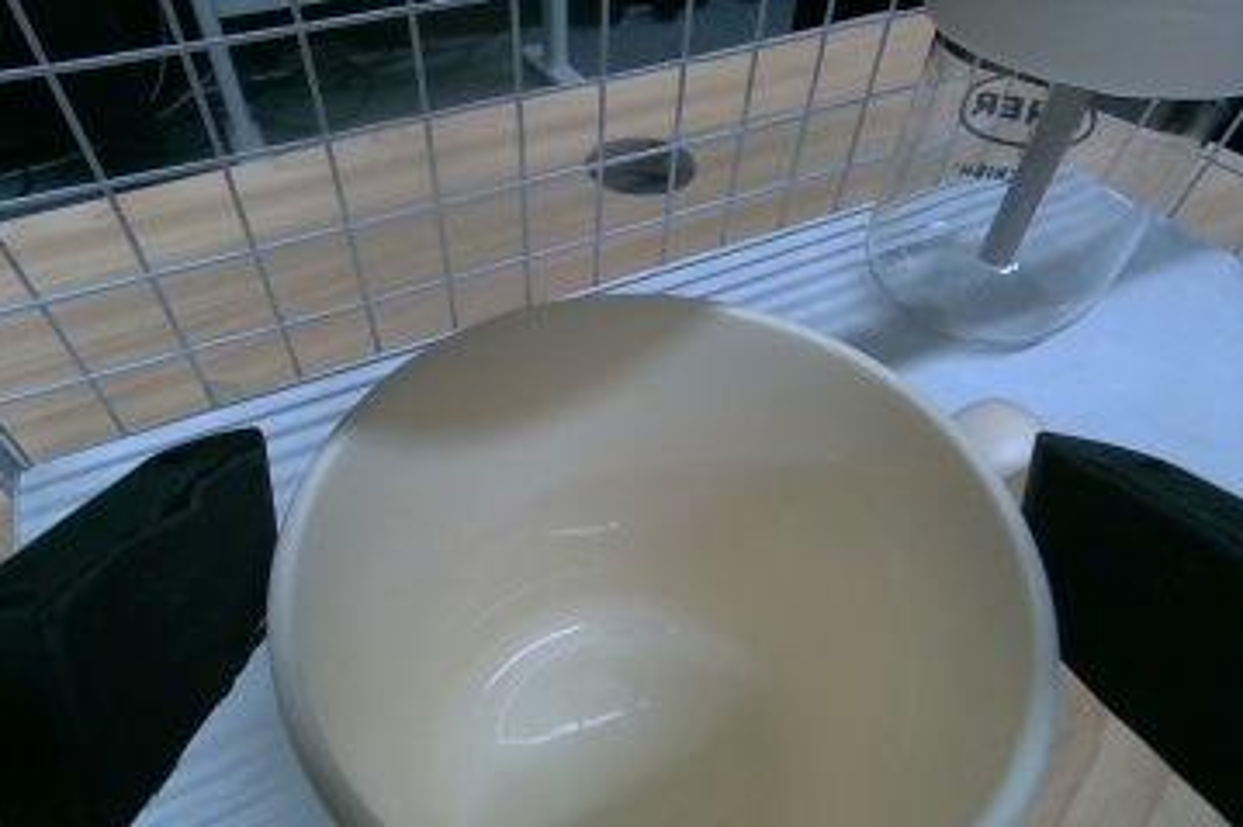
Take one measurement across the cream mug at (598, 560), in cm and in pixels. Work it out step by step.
Physical size: about 7.5 cm
Endpoints: (278, 560), (1036, 560)
Size in pixels = 1036 - 278 = 758 px
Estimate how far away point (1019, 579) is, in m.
0.074
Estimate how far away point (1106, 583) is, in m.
0.075
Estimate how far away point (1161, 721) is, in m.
0.070
